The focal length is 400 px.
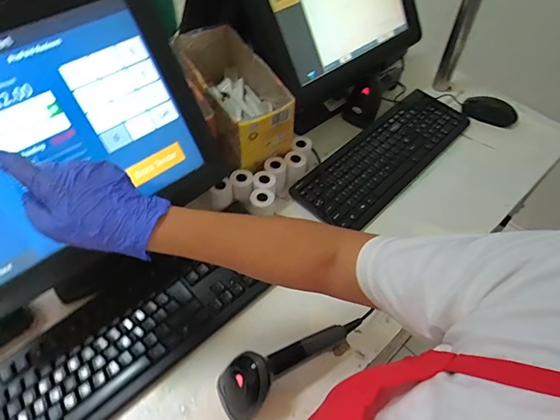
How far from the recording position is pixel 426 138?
0.803m

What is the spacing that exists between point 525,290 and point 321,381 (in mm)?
364

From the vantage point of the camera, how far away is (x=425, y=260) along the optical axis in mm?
315

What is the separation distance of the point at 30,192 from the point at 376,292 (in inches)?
12.66

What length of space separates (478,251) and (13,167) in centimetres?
39.5

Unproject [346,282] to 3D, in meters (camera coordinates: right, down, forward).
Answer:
(0.067, 0.073, 0.405)

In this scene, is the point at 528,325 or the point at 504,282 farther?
the point at 504,282

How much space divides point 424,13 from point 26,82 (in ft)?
2.202

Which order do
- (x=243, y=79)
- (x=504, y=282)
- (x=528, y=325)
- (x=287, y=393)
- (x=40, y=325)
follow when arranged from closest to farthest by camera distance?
1. (x=528, y=325)
2. (x=504, y=282)
3. (x=287, y=393)
4. (x=40, y=325)
5. (x=243, y=79)

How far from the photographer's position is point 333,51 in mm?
983

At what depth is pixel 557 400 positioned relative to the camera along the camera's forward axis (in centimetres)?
19.1

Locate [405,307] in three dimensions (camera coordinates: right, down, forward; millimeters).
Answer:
(100, 77, 322)

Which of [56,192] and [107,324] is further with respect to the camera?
[107,324]

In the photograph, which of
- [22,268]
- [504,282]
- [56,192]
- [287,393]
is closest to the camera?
[504,282]

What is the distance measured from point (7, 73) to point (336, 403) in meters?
0.466

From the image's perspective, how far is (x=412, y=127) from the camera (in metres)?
0.823

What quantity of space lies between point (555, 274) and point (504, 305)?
0.105 feet

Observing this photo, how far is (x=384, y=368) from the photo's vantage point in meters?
0.318

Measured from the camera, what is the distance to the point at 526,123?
86.3 cm

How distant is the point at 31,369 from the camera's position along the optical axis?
512mm

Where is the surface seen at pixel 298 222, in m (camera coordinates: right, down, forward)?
(0.020, 0.013, 0.431)

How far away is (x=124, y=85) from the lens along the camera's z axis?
500mm

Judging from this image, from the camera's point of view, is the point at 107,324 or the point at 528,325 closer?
the point at 528,325
